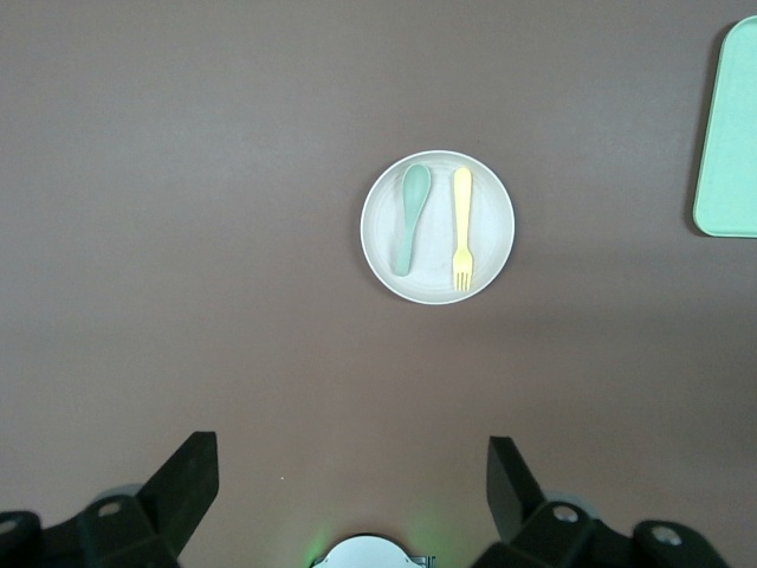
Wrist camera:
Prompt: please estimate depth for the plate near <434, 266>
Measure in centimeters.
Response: 62.6 cm

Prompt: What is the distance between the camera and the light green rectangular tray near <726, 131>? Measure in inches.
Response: 22.9 in

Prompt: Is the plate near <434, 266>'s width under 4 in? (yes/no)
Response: no

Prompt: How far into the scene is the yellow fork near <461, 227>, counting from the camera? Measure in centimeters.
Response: 60.7 cm

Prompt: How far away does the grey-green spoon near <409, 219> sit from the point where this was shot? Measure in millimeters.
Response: 606 mm

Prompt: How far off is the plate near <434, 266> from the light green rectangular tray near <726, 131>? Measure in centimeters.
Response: 40.9 cm

